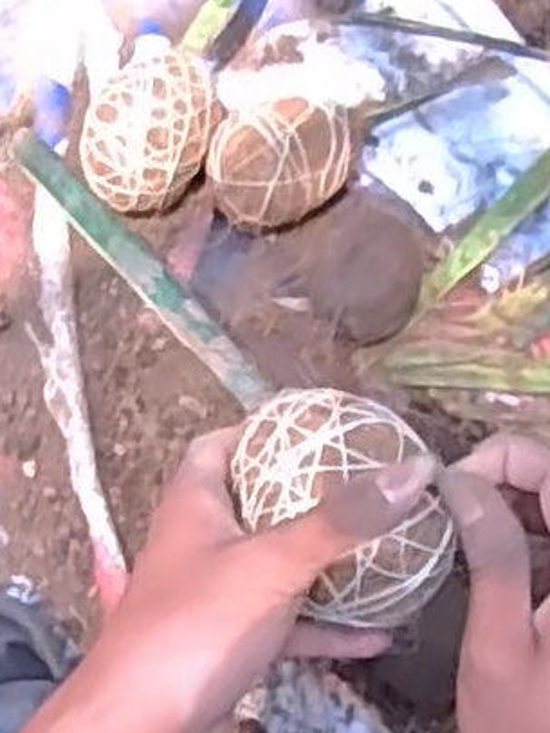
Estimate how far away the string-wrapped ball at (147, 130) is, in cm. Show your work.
Endpoints: (147, 50), (147, 216)
Physical size ~ 9.7 cm
Apparent size = 216 - 50 = 166 px
Focal length ~ 1180 px
Depth = focal length * physical size / apparent size = 1180 * 9.7 / 166 = 69.0 cm
